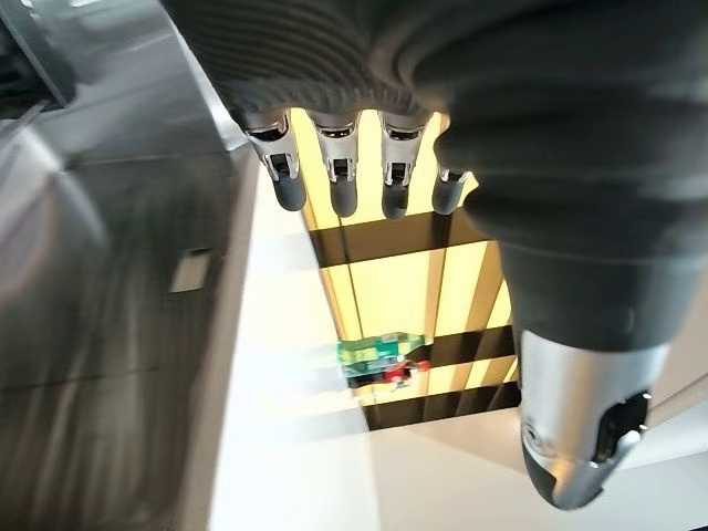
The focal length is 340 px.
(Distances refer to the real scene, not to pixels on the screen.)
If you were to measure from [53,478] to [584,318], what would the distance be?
0.285 meters

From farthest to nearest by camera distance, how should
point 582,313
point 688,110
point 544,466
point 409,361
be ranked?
1. point 409,361
2. point 544,466
3. point 582,313
4. point 688,110

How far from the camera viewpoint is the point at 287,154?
135mm

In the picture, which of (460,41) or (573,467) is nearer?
(460,41)

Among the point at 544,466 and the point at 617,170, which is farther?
the point at 544,466

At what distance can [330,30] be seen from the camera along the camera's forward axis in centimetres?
6.3

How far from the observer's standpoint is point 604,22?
41mm

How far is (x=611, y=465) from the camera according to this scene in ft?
0.273

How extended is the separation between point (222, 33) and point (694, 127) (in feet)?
0.264

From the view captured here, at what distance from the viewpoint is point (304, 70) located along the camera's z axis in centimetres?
7.5

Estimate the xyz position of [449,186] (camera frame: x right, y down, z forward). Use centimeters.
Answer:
(3.9, -4.4, 15.2)

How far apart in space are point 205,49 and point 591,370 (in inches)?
4.09

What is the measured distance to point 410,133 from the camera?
0.442 ft

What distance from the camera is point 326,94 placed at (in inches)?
3.27

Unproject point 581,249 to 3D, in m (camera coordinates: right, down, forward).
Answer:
(0.036, -0.006, 0.057)

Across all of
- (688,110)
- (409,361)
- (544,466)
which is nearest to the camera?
(688,110)

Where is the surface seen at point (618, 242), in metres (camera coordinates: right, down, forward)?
(0.040, -0.007, 0.054)

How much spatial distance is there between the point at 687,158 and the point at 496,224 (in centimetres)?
2.7

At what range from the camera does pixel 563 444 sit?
8.4 centimetres

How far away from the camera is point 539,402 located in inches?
3.24

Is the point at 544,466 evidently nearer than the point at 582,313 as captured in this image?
No

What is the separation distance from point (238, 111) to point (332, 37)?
0.133ft
